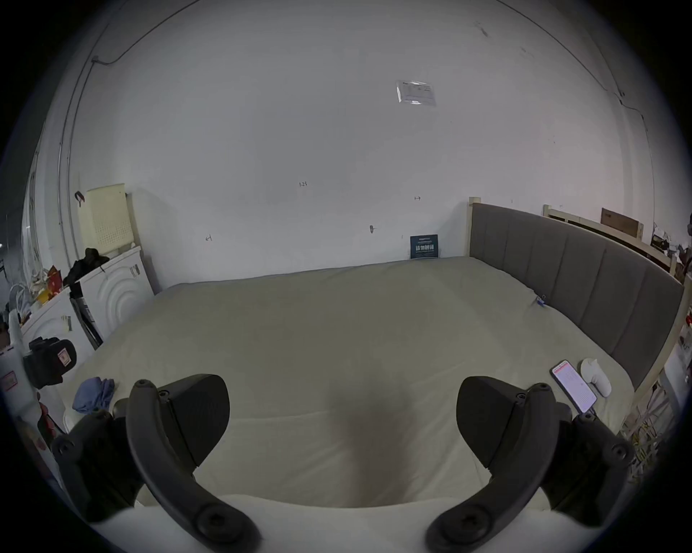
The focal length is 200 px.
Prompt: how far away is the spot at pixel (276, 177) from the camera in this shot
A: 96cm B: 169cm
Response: A: 96cm

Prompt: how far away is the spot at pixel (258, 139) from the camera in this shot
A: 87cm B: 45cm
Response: A: 87cm

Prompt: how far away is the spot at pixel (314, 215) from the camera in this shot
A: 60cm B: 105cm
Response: B: 105cm

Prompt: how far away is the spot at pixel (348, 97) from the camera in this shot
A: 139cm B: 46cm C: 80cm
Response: C: 80cm

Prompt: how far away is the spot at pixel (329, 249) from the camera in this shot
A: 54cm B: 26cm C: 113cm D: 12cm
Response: C: 113cm

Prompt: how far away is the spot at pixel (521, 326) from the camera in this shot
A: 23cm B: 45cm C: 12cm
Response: B: 45cm

